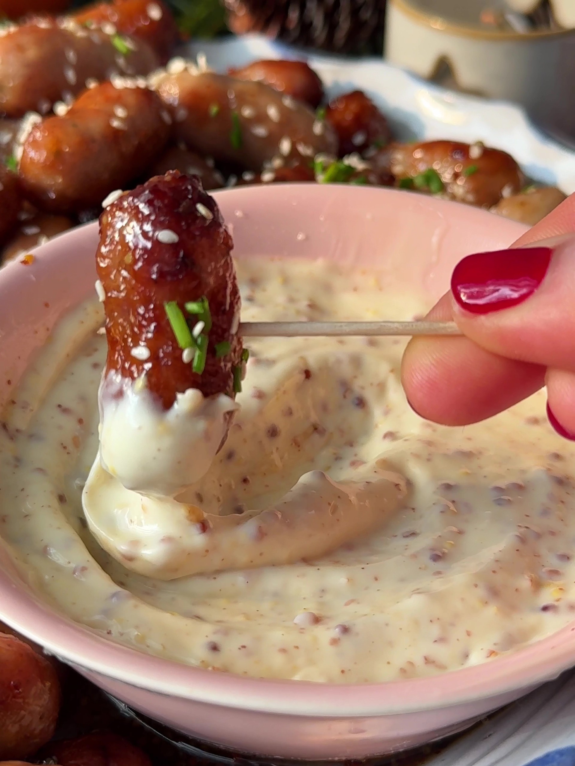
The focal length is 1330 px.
The Euclidean distance from the spot at (392, 374) to the green herb garnish at pixel (178, 325) measures 8 cm.
As for the green herb garnish at pixel (178, 325) and the spot at (392, 374), the farther away is the spot at (392, 374).
The distance from the camera to the glazed sausage at pixel (163, 275) comes out to 21 cm.
Along the camera's viewing axis, the spot at (321, 586) is 23 cm out.
Relative to the camera, the spot at (172, 383) sits at a depth of 22 cm.
The glazed sausage at pixel (163, 275) and the spot at (321, 586) are 6 cm apart.
The scene depth at the spot at (227, 461) is 25 cm.
